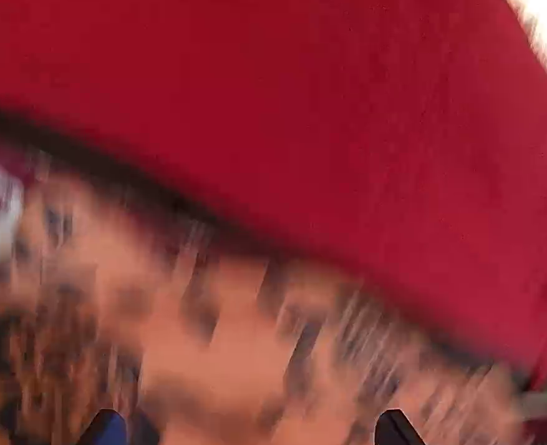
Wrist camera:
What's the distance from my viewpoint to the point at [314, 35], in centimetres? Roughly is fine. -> about 40 centimetres
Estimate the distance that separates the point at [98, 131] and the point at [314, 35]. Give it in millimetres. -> about 251 millimetres
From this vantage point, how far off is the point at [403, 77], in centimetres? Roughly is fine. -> about 44 centimetres
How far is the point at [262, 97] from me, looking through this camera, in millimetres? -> about 379 millimetres
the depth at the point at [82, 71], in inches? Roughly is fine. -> about 12 inches
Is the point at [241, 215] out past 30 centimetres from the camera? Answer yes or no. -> yes
